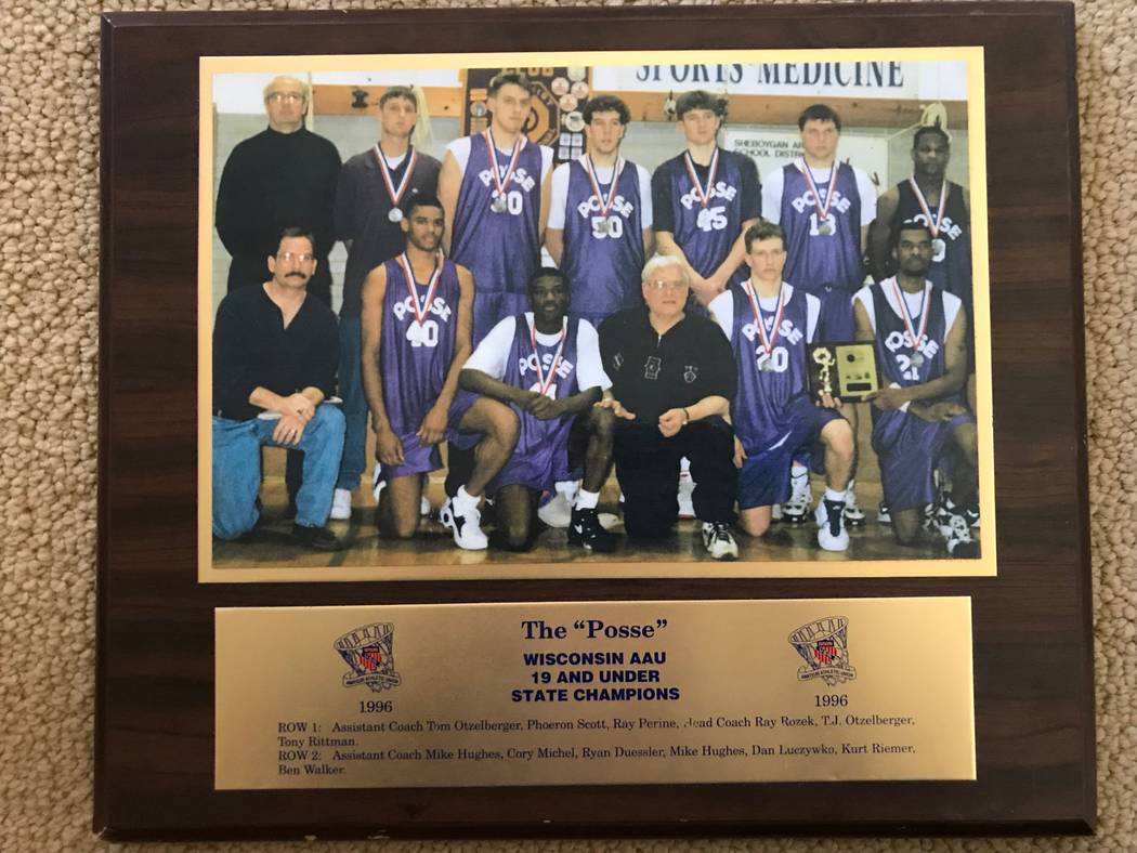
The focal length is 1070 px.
Tell me how far into the scene the team photograph sits, measured from the camera.
a) 0.261 m
b) 0.418 m
a)

How far into the scene is pixel (582, 566), counting from the camera?
a) 0.256 m
b) 0.145 m
c) 0.082 m
a)

how far apart the gold engraved nameplate seen at (596, 694) and the team photograph seen at (597, 316)
a) 0.091 m
b) 0.195 m
a)

